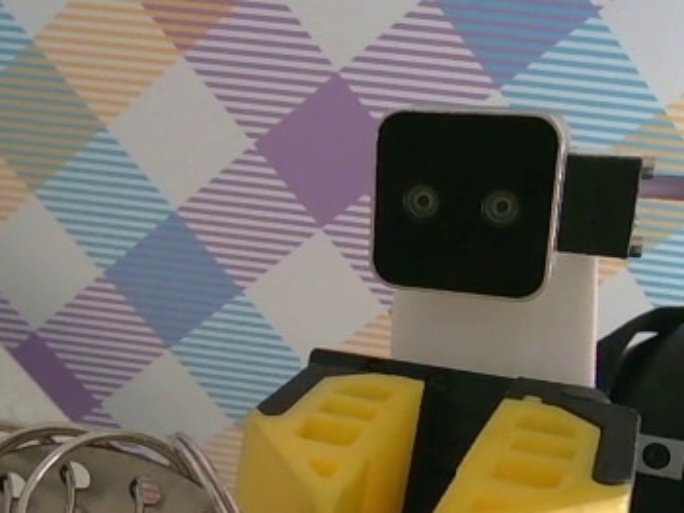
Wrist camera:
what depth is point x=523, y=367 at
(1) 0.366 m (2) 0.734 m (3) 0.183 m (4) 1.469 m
3
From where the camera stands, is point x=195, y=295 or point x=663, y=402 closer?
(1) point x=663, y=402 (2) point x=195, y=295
1
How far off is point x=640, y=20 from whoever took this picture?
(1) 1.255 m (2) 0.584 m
2
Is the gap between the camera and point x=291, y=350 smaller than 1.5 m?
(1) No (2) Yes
2
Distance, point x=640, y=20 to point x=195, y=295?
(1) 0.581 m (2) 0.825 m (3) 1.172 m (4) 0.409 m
4
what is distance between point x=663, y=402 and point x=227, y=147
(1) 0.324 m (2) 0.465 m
2
